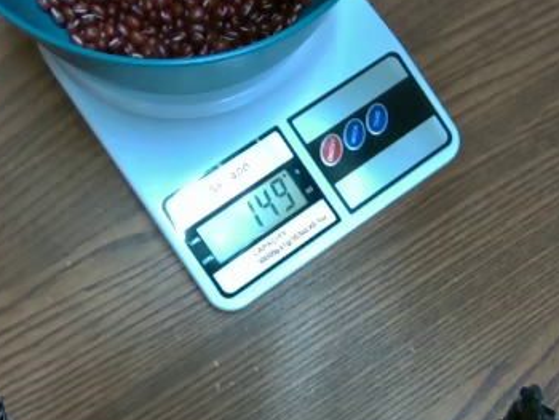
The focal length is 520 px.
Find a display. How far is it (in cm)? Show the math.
Position in the image: (265, 206)
Edge pixels: (209, 247), (296, 184)
Apparent size = sqrt((296 - 209)^2 + (247 - 184)^2) = 107 px
Actual size ≈ 5.1 cm
Depth = focal length * actual size / apparent size = 520 * 5.1 / 107 = 24.8 cm
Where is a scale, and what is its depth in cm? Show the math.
Position in the image: (265, 162)
Edge pixels: (132, 186), (379, 18)
Apparent size = sqrt((379 - 132)^2 + (186 - 18)^2) = 299 px
Actual size ≈ 15.0 cm
Depth = focal length * actual size / apparent size = 520 * 15.0 / 299 = 26.1 cm
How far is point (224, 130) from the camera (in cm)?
24.7
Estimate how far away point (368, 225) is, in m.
0.268
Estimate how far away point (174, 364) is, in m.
0.251
